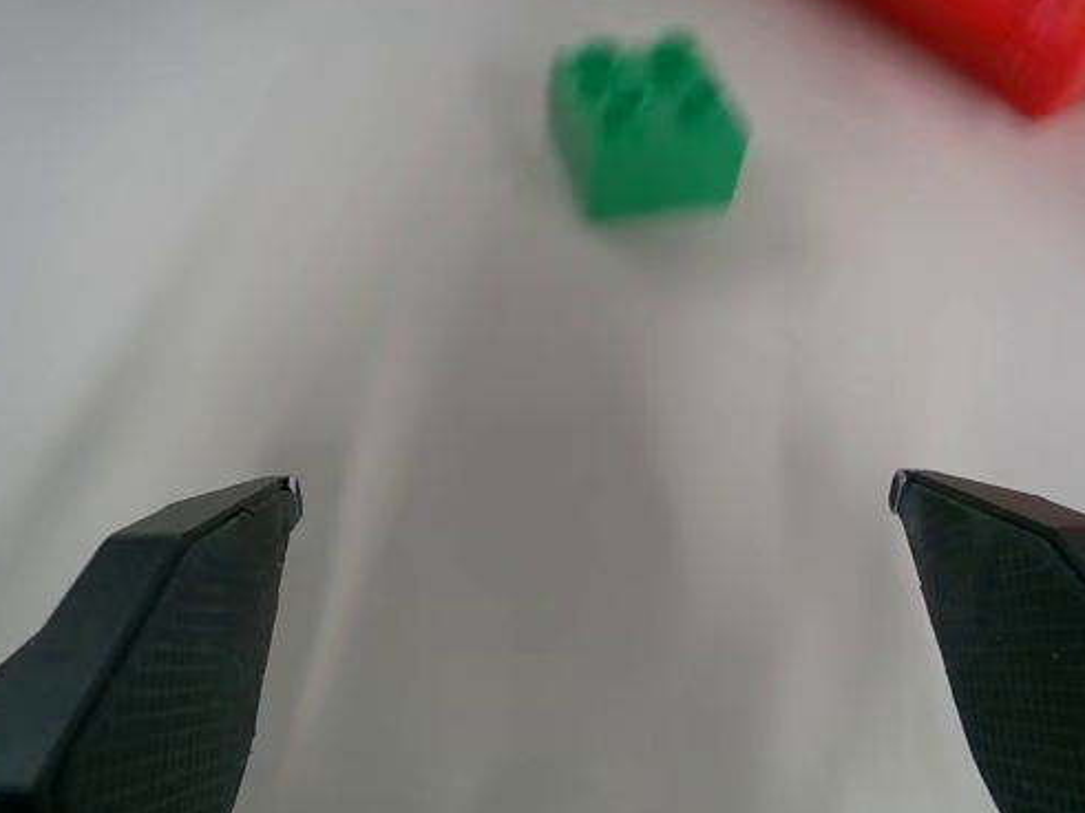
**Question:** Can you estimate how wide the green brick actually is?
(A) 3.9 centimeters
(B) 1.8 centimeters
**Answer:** A

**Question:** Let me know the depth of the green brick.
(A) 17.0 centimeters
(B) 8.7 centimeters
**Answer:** A

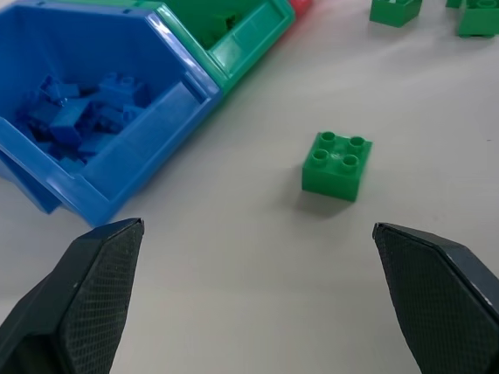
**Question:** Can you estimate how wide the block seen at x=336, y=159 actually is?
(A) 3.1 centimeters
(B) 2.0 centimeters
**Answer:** A

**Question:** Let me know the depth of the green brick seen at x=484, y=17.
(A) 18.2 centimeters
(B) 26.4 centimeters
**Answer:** B

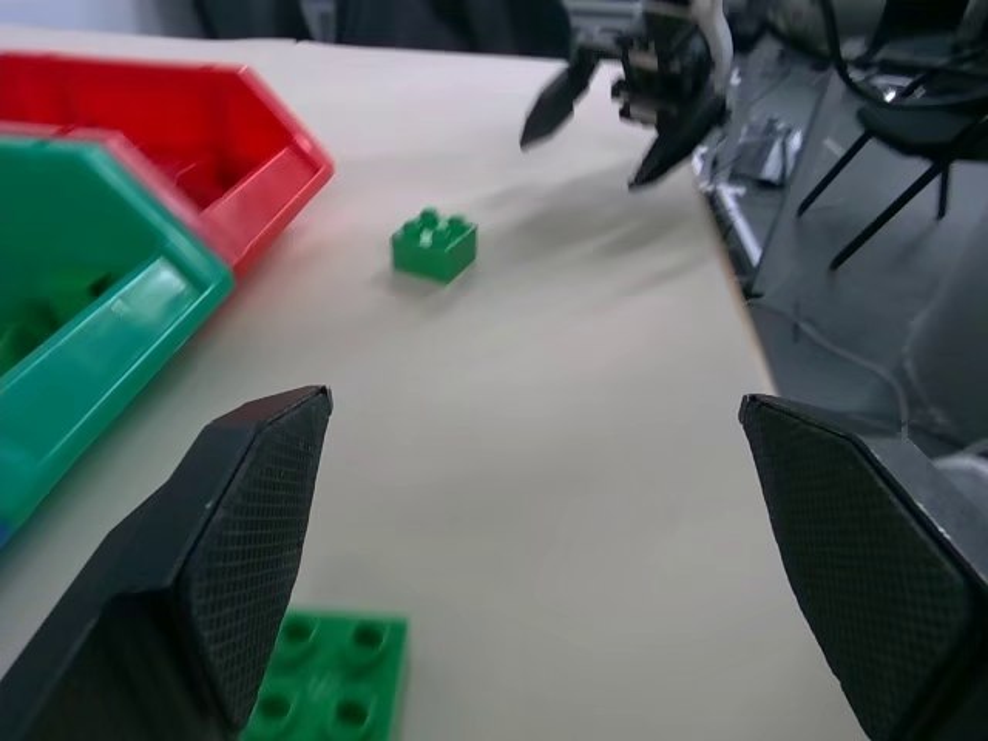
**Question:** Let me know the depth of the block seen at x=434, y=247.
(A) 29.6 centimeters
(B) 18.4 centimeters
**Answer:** A

